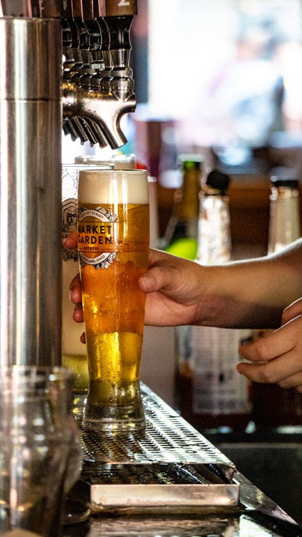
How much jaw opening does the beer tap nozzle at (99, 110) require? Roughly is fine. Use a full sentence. The width across the beer tap nozzle at (99, 110) works out to 0.03 meters.
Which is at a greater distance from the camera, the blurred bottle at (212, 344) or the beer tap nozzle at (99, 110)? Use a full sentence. Between the blurred bottle at (212, 344) and the beer tap nozzle at (99, 110), the greater distance from the camera belongs to the blurred bottle.
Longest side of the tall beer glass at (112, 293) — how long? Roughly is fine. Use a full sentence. End to end, the tall beer glass at (112, 293) spans about 0.22 meters.
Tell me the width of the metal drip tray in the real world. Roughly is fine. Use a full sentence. The true width of the metal drip tray is 0.11 meters.
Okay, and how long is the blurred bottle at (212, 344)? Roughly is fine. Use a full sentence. The estimated length of the blurred bottle at (212, 344) is 0.32 meters.
